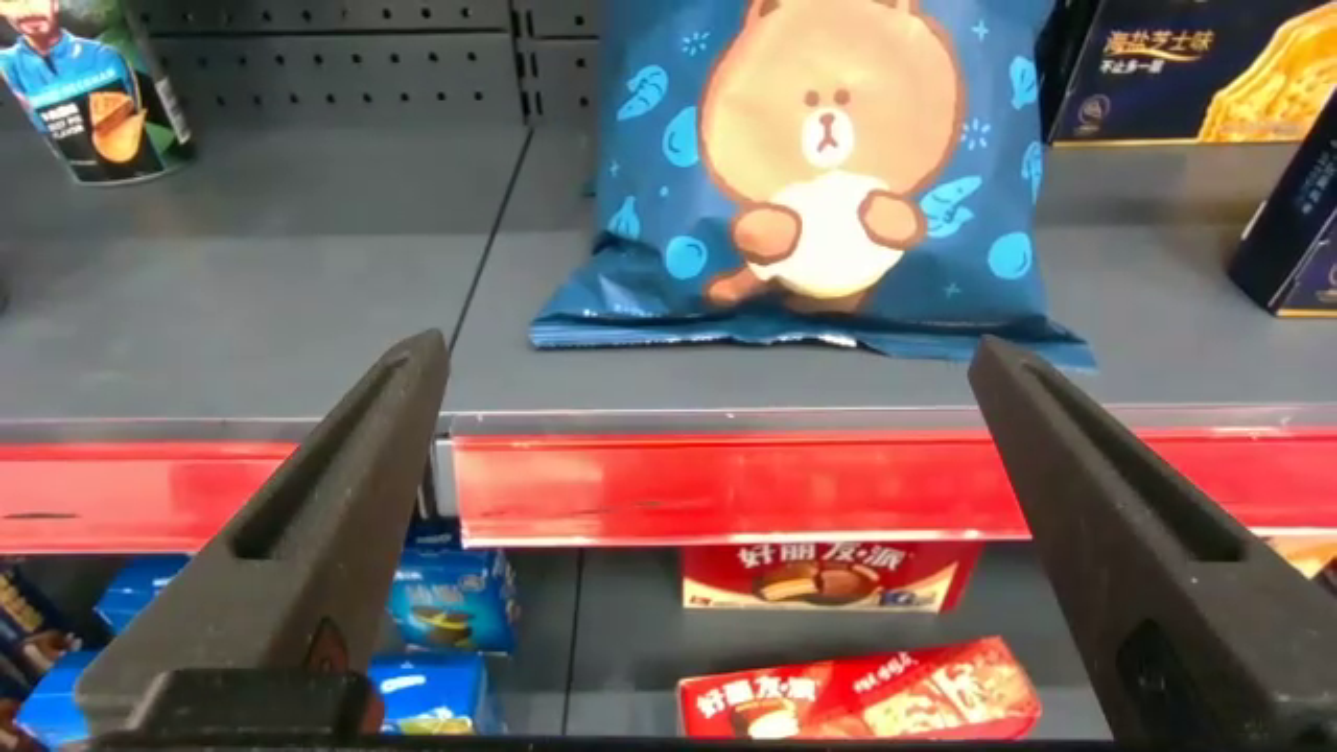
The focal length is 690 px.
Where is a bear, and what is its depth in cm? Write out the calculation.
Pixel: (832, 101)
Edge pixels: (702, 156), (949, 156)
Apparent span = 949 - 702 = 247 px
Actual span ~ 7.7 cm
Depth = focal length * actual span / apparent span = 690 * 7.7 / 247 = 21.5 cm
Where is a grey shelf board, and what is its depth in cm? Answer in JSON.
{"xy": [652, 644], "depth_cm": 57.2}
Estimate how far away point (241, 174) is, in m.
0.381
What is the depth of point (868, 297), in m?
0.229
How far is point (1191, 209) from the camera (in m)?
0.336
